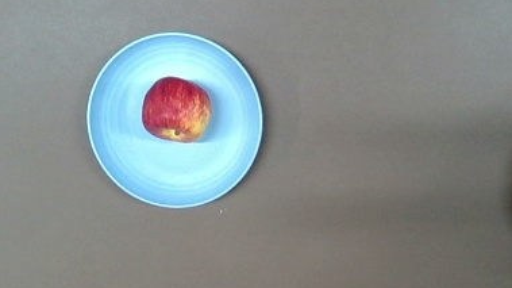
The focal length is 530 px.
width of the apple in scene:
0.070 m
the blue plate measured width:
0.197 m
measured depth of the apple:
0.533 m
